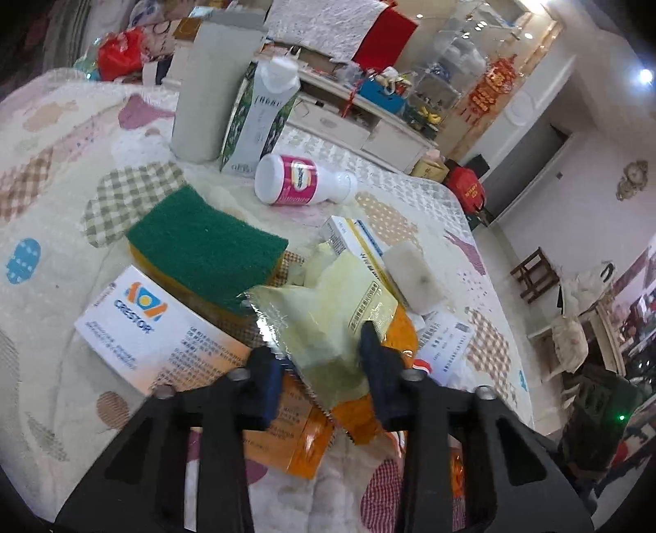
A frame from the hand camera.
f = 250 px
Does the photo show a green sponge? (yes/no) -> Yes
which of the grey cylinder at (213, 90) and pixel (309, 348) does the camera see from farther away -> The grey cylinder at (213, 90)
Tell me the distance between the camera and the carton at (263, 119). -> 20.3 cm
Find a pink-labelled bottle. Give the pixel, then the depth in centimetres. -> (299, 181), 22.4 cm
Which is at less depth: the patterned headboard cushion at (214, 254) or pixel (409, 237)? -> No patterned headboard cushion visible
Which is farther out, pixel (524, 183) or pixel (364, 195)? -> Pixel (524, 183)
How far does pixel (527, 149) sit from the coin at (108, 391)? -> Coin not visible
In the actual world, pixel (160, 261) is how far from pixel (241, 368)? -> 9.0 cm
